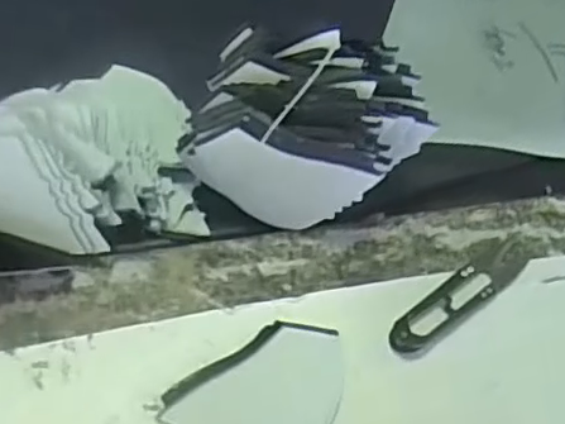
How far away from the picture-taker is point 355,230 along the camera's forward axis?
0.452m

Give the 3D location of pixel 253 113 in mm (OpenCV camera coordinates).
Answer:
(-15, -52, 422)

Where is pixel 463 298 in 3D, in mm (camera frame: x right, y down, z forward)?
(97, 46, 430)

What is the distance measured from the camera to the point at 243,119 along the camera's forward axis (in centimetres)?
42.0

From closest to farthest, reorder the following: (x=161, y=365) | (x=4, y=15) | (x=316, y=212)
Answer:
(x=161, y=365) → (x=316, y=212) → (x=4, y=15)

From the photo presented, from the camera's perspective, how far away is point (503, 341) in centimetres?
41.9

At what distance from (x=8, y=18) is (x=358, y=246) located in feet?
0.949

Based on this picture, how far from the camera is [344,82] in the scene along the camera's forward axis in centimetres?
43.1

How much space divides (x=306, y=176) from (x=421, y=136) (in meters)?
0.068

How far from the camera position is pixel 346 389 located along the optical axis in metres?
0.394

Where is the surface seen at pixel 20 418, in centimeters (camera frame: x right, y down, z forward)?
(-12.0, 9.5, 36.4)

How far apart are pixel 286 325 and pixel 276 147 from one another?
0.093 metres

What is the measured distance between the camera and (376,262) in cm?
44.1

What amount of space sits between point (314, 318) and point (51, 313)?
13.3cm

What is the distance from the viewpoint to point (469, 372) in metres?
0.407

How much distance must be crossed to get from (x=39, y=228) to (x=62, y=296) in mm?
38

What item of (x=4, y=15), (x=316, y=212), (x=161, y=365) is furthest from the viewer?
(x=4, y=15)

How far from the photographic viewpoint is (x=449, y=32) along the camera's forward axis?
1.942ft

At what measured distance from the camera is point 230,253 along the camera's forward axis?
0.433 metres

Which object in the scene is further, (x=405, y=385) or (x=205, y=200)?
(x=205, y=200)

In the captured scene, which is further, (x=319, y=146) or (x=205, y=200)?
(x=205, y=200)

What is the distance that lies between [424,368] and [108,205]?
0.181 meters
